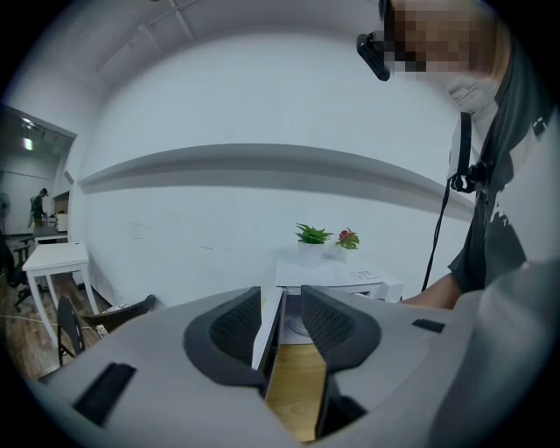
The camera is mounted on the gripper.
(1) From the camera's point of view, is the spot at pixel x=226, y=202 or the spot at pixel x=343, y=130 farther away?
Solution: spot at pixel x=226, y=202
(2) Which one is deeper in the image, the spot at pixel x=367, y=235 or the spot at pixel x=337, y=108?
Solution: spot at pixel x=367, y=235
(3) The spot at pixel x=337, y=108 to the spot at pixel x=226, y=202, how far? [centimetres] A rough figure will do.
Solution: 74
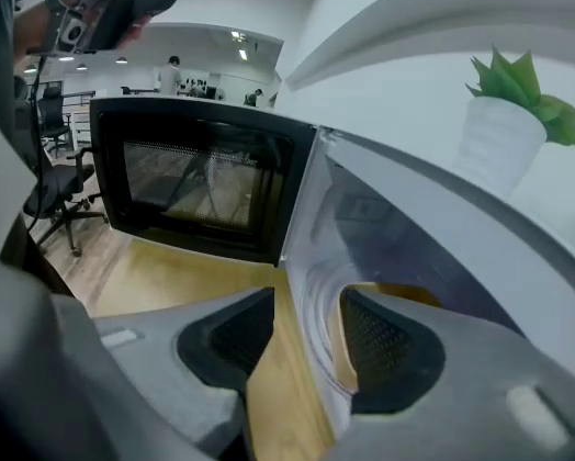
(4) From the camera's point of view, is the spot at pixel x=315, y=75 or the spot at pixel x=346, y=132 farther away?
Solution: spot at pixel x=315, y=75
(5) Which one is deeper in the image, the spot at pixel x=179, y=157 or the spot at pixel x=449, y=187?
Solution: spot at pixel x=179, y=157
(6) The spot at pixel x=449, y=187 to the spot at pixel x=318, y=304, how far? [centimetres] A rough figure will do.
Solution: 23
